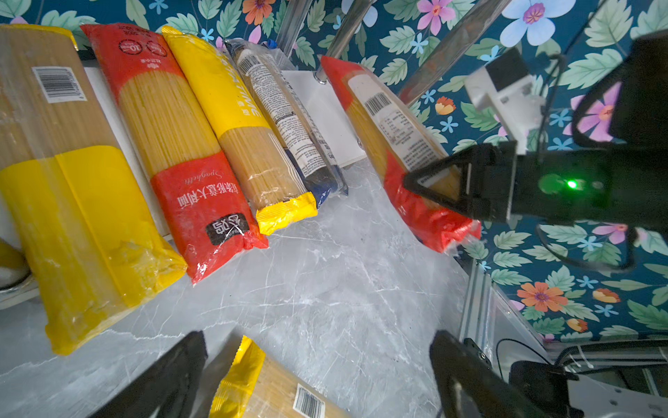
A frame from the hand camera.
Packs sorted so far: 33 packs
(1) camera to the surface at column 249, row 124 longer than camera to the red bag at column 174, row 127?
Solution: Yes
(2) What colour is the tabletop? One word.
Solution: Grey
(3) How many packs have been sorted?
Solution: 33 packs
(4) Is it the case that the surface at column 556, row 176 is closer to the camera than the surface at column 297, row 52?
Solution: Yes
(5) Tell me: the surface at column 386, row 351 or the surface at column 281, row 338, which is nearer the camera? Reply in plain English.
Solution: Between the surface at column 386, row 351 and the surface at column 281, row 338, the one closer to the camera is the surface at column 281, row 338.
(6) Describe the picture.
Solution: Several packs of spaghetti in yellow, red and dark blue packaging lie around a grey marbled surface, while a black robot gripper holds another red pack in front of a floral backdrop.
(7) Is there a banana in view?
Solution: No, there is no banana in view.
